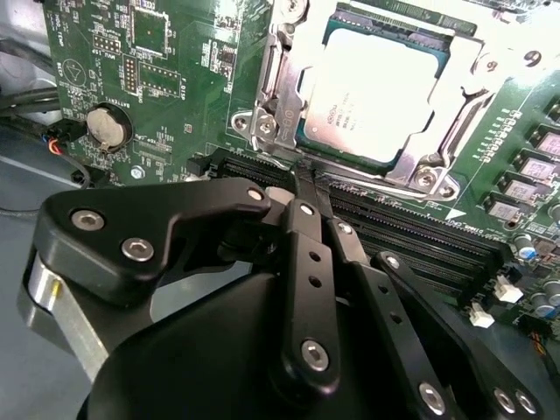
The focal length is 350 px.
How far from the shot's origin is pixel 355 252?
113 mm

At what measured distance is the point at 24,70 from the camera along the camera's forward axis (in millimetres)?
189

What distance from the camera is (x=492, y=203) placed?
0.463 feet

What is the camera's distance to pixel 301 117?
140 mm

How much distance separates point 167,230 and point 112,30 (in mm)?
114

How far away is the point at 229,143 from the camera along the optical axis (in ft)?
0.534

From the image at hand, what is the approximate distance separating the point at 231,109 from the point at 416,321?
0.111 m

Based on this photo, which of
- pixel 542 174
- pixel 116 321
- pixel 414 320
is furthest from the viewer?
pixel 542 174

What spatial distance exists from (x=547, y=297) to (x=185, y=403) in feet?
0.572

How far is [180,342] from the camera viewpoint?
6.2cm

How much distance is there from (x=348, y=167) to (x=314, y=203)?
0.092ft

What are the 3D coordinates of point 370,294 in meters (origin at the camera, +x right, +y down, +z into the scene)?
(0.024, 0.022, 0.089)

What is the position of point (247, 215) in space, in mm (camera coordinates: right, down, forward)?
(-9, 2, 105)

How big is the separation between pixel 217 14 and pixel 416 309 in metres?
0.126

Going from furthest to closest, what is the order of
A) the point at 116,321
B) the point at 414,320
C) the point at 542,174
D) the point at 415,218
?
1. the point at 415,218
2. the point at 542,174
3. the point at 414,320
4. the point at 116,321

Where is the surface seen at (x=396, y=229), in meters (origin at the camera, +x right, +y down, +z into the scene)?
(0.056, 0.010, 0.164)

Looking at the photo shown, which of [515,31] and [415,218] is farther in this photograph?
[415,218]

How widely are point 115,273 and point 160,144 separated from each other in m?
0.120

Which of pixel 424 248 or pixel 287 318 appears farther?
pixel 424 248

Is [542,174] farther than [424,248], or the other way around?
[424,248]

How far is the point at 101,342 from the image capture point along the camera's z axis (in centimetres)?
6.1

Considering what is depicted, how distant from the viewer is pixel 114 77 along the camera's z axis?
15.9 centimetres

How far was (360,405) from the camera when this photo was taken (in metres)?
0.067
